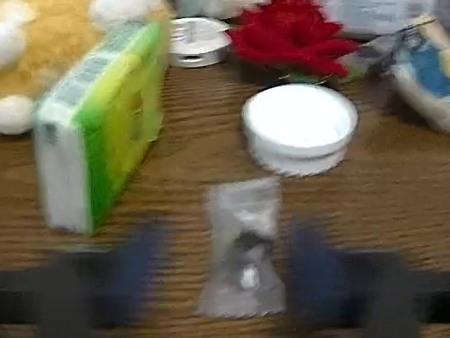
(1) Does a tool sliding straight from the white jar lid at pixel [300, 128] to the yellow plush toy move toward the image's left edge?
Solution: yes
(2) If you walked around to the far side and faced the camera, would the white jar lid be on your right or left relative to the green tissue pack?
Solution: left
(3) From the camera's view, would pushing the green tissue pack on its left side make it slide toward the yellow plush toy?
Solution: no
